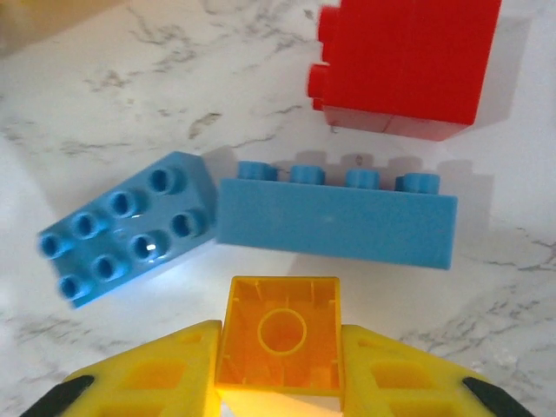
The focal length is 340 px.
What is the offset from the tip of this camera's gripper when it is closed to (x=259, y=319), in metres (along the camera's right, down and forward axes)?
(-0.006, -0.006, 0.003)

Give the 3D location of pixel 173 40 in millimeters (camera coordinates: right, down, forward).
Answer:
(-40, -66, 130)

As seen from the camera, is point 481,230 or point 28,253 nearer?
point 481,230

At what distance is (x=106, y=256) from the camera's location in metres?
0.113

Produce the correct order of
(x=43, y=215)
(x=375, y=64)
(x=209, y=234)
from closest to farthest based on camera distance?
(x=375, y=64), (x=209, y=234), (x=43, y=215)

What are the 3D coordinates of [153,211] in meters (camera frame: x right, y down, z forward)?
(-0.041, 0.000, 0.112)

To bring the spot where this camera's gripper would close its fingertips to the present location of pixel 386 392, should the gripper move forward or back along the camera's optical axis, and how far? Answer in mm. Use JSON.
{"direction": "back", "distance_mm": 34}

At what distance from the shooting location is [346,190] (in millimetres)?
90

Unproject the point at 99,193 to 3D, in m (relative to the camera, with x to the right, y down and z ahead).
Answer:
(-0.073, -0.007, 0.140)

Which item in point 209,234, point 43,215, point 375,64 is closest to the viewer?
point 375,64

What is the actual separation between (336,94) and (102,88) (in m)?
0.100

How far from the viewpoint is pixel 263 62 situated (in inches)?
4.88

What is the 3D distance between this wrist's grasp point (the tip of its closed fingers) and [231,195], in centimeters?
4.3

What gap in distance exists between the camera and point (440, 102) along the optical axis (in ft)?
0.279

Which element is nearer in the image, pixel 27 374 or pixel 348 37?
pixel 348 37

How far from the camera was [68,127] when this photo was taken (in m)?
0.141

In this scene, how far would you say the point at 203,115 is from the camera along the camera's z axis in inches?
5.10

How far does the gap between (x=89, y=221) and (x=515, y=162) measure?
0.144 m

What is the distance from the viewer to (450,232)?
8.6 centimetres

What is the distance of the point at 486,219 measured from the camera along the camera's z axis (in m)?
0.112

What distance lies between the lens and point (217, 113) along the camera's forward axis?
0.421ft

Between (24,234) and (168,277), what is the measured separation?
70mm

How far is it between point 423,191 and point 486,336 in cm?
6.2

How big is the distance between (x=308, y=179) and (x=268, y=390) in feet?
0.177

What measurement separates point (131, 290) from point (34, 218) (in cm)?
5.5

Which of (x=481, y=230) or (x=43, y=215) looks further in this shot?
(x=43, y=215)

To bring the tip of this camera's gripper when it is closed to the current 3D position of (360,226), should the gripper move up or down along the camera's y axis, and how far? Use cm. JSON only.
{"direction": "up", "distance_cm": 3.2}
